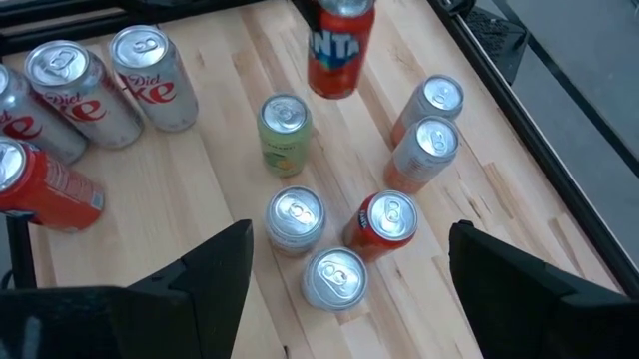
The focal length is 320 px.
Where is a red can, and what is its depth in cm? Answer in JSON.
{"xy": [50, 195], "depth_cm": 30.3}
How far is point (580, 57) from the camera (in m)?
1.941
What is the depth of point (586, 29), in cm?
203.4
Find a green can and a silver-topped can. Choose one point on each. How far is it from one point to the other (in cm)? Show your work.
Green can: at (285, 123), depth ≈ 36.7 cm
Silver-topped can: at (335, 274), depth ≈ 31.2 cm
Offset across the image ≈ 16.7 cm
Depth offset = 36.7 − 31.2 = 5.5 cm
Straight-line distance = √(offset across the image² + depth offset²) = √(16.7² + 5.5²) = 17.6 cm
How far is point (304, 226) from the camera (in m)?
0.330
